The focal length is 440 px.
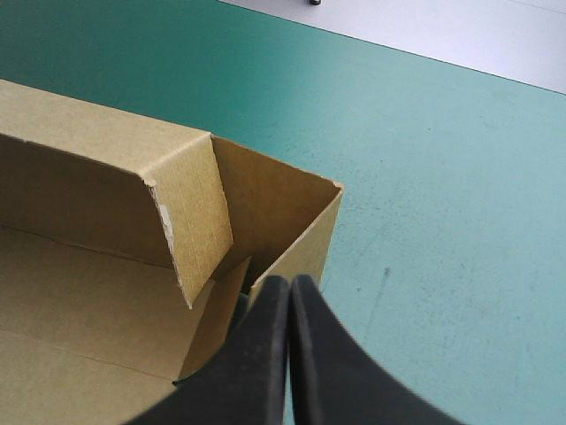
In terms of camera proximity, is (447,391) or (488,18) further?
(488,18)

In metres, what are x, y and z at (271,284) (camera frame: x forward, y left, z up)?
(0.111, 0.003, -0.023)

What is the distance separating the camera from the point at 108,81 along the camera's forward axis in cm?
58.4

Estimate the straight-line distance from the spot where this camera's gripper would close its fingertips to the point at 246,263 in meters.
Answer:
0.247

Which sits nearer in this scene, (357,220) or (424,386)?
(424,386)

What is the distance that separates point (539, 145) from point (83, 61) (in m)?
0.616

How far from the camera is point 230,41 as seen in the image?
2.122 feet

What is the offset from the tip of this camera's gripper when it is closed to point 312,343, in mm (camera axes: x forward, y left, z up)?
(-38, -4, 3)

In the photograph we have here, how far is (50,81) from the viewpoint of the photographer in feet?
1.898

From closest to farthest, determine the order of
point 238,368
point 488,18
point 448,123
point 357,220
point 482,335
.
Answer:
point 238,368 < point 482,335 < point 357,220 < point 448,123 < point 488,18

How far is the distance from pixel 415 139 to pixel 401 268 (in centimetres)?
18.5

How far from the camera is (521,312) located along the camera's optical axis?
440 mm

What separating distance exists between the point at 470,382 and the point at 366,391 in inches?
15.49

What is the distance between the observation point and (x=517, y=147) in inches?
22.20

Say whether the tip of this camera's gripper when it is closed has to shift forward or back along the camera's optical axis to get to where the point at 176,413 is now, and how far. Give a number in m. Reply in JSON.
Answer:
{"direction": "back", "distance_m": 0.061}

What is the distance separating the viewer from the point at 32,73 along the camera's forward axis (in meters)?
0.583

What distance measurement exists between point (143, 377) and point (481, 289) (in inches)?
13.21

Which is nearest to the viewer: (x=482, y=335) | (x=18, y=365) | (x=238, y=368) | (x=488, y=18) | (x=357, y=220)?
(x=238, y=368)

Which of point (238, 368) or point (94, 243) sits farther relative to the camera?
point (94, 243)

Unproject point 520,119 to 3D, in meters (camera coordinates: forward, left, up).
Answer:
(0.593, -0.320, 0.098)

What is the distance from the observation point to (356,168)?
0.530 meters

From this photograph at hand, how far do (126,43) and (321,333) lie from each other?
0.635 m

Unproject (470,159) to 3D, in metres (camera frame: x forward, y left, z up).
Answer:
(0.547, -0.234, 0.040)

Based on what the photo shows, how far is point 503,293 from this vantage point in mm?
450

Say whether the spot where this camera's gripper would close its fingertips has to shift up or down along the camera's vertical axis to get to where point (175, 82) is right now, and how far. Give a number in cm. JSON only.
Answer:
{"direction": "up", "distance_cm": 17.9}

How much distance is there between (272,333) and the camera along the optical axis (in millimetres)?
88

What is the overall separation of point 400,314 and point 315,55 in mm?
389
